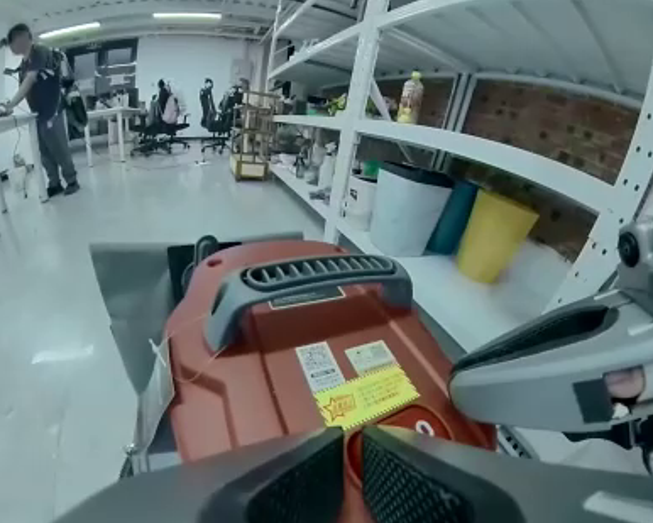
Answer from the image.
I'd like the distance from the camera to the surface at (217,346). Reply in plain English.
Roughly 5.2 inches.
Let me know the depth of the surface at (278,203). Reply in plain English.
Depth: 74.2 inches.
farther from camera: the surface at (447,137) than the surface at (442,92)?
No.
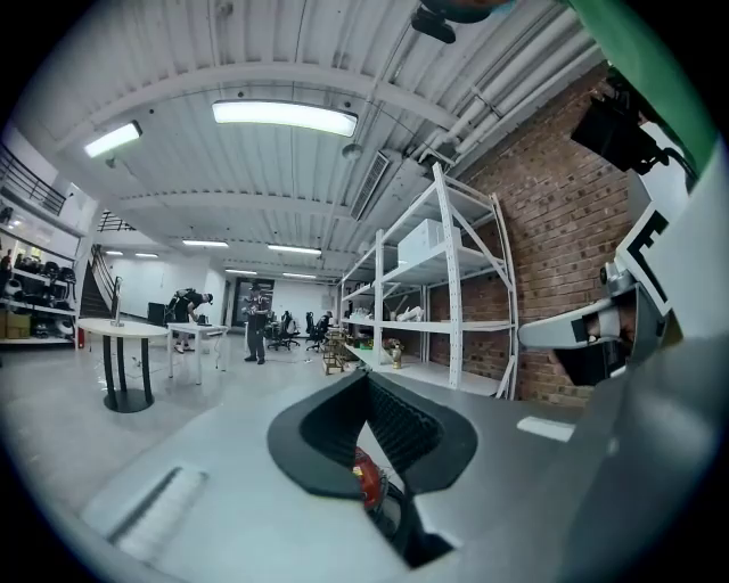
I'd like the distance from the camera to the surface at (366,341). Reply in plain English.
Roughly 104.6 inches.
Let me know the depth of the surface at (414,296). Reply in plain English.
Depth: 85.0 inches.
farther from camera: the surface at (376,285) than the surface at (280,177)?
No.
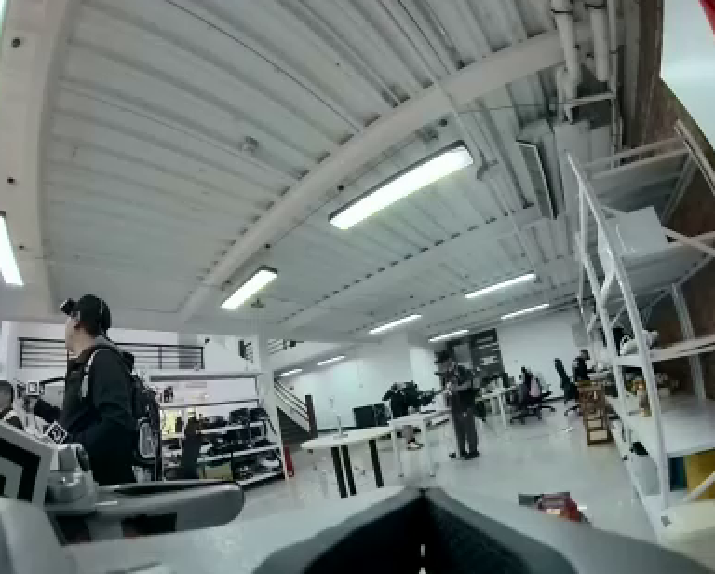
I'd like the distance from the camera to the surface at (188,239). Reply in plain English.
Roughly 114.5 inches.
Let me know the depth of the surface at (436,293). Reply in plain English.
Depth: 197.6 inches.
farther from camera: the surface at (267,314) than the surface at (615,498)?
Yes.
